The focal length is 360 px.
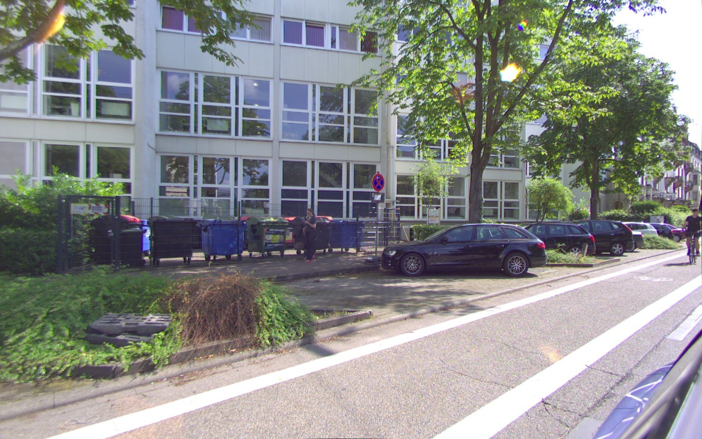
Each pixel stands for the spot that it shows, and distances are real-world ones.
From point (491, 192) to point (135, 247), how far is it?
27694mm

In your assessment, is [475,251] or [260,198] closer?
[475,251]

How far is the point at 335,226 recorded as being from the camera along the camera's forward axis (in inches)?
578

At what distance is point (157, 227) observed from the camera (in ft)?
33.3

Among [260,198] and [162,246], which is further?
[260,198]

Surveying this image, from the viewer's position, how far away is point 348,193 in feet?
60.6

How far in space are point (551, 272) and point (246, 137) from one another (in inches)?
537

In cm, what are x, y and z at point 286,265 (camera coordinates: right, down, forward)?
(-185, 149, 1116)

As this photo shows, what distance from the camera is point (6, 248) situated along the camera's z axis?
8.15 metres

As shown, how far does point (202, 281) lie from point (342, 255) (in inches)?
246

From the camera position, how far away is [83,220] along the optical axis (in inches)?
425

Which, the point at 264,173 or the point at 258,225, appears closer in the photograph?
the point at 258,225

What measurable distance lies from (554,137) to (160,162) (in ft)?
73.1

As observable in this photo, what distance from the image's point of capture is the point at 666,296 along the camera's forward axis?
7.16 meters

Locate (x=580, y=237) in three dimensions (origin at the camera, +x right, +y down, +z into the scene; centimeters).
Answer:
(917, 83, 1420)

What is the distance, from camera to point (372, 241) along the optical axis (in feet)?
62.0

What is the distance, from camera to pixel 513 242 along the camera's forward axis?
32.2 ft

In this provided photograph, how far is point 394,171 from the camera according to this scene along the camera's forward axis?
75.2 feet

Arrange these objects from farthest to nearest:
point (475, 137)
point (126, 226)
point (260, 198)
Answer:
point (260, 198) > point (475, 137) > point (126, 226)

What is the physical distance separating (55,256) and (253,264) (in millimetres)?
4958

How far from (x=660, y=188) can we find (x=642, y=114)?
41.3m

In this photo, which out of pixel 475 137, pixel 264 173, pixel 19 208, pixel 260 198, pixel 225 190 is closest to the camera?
pixel 19 208

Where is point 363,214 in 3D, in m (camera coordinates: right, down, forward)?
(0.71, -0.04, 14.95)
